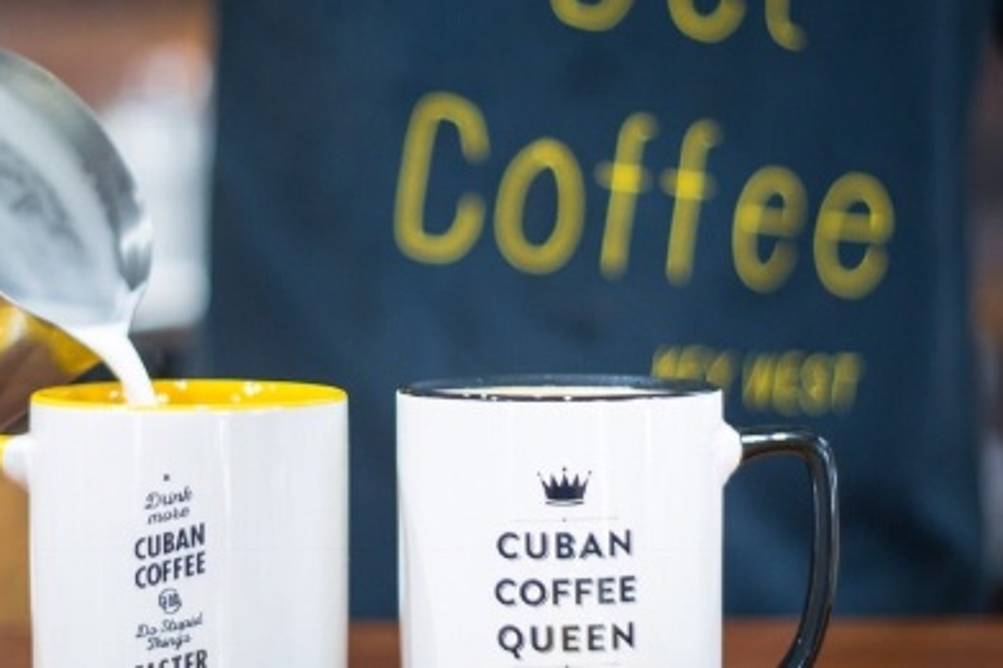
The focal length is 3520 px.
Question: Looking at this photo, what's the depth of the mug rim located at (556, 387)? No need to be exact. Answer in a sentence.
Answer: The scene depth at the mug rim located at (556, 387) is 88 centimeters.

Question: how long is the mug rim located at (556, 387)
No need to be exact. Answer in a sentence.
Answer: The overall length of the mug rim located at (556, 387) works out to 8 centimeters.

